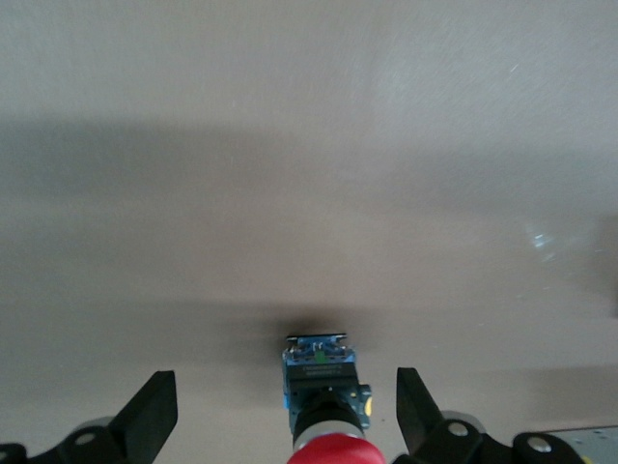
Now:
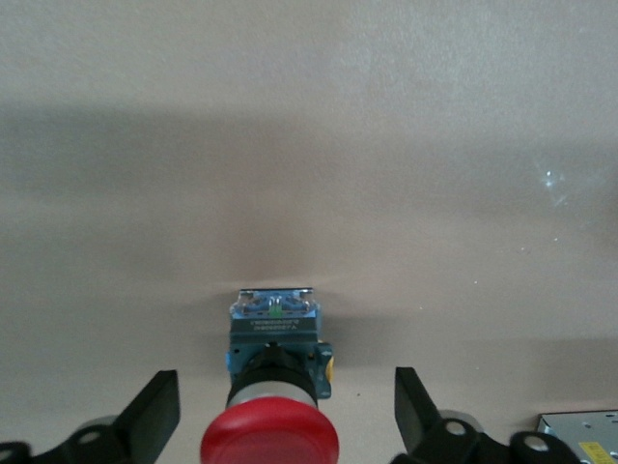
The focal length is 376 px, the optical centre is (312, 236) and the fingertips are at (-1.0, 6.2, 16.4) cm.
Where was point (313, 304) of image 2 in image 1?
[349, 349]
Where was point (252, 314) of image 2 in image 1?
[301, 360]
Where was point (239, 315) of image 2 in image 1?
[291, 361]
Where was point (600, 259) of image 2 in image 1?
[584, 303]
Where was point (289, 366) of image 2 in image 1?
[341, 406]
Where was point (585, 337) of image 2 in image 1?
[575, 366]
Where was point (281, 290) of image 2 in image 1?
[320, 336]
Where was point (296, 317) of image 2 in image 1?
[338, 362]
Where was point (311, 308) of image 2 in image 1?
[348, 353]
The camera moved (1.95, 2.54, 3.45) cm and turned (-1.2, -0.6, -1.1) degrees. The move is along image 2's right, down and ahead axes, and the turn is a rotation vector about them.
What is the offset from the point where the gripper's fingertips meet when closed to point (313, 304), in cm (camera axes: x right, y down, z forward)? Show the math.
Same point in image 1: (349, 349)
Lens distortion: small
Corrected for the turn = (349, 349) rotated by (1.2, 0.6, 1.1) degrees = (351, 341)
Shift in x = 351 − 313 = 38 px
Pixels from centre = 351 − 312 = 39 px
Depth = (focal length × move right − pixels from centre × move ahead) ÷ shift = (376 × 1.95 − 39 × 3.45) ÷ 38 = (733.2 − 134.55) ÷ 38 = 598.65 ÷ 38 = 15.8 cm
Right of the camera = (x − centre x) × depth ÷ focal length = (313 − 312) × 15.8 ÷ 376 = 0.0 cm
Down from the camera = (y − centre y) × depth ÷ focal length = (304 − 236) × 15.8 ÷ 376 = 2.9 cm
Offset = (right, down, depth) − fingertips = (0.0, 2.9, 15.8) − (-1.0, 6.2, 16.4) = (1.0, -3.3, -0.6) cm
Between the fingers? no
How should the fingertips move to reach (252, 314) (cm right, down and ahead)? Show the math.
Same point in image 1: (301, 360)
Lens distortion: small
Corrected for the turn = (301, 360) rotated by (1.2, 0.6, 1.1) degrees = (303, 351)
Shift in x = 303 − 252 = 51 px
Pixels from centre = 303 − 312 = -9 px
Depth = (focal length × move right − pixels from centre × move ahead) ÷ shift = (376 × 1.95 − (-9) × 3.45) ÷ 51 = (733.2 − (-31.05)) ÷ 51 = 764.25 ÷ 51 = 15.0 cm
Right of the camera = (x − centre x) × depth ÷ focal length = (252 − 312) × 15.0 ÷ 376 = -2.4 cm
Down from the camera = (y − centre y) × depth ÷ focal length = (314 − 236) × 15.0 ÷ 376 = 3.1 cm
Offset = (right, down, depth) − fingertips = (-2.4, 3.1, 15.0) − (-1.0, 6.2, 16.4) = (-1.4, -3.1, -1.4) cm
Between the fingers? no
